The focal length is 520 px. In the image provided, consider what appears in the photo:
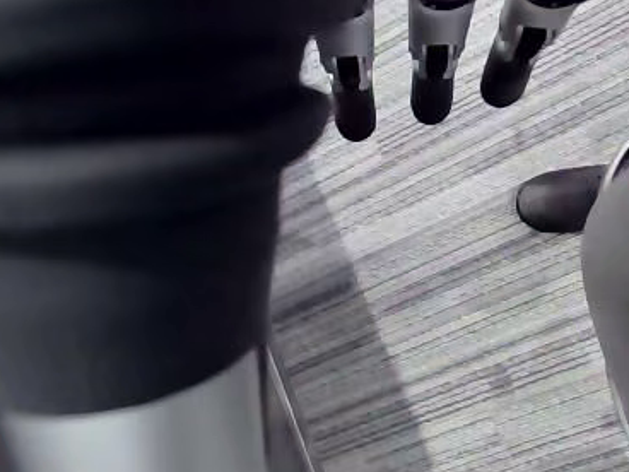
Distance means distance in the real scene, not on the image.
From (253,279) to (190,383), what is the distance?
1.4 centimetres

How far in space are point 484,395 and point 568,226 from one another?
21.9 centimetres

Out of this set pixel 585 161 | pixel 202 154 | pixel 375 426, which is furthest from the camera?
pixel 375 426

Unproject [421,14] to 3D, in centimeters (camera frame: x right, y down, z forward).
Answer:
(2.9, -5.9, 13.6)

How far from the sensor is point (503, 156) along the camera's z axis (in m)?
0.587

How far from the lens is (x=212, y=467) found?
0.224 ft

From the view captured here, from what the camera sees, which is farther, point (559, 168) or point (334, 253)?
point (334, 253)

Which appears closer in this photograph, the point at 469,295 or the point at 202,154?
the point at 202,154

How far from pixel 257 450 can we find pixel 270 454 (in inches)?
12.28

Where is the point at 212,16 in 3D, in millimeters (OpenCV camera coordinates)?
(-9, -20, 48)

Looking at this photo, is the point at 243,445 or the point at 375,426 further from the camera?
the point at 375,426

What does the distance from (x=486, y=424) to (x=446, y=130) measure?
0.352m

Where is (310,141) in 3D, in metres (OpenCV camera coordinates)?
(0.000, -0.012, 0.064)

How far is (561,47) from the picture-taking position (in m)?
0.561

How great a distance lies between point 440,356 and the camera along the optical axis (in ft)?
2.025

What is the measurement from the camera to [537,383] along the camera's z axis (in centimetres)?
57.1

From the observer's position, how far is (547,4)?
0.370ft

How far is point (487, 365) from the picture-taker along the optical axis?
0.594 meters

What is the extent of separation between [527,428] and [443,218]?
0.260 m

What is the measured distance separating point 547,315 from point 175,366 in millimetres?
582

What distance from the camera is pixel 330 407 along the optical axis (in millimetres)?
676

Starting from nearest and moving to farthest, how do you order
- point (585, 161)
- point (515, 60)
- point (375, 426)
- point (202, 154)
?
1. point (202, 154)
2. point (515, 60)
3. point (585, 161)
4. point (375, 426)

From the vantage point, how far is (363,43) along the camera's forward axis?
0.134 metres
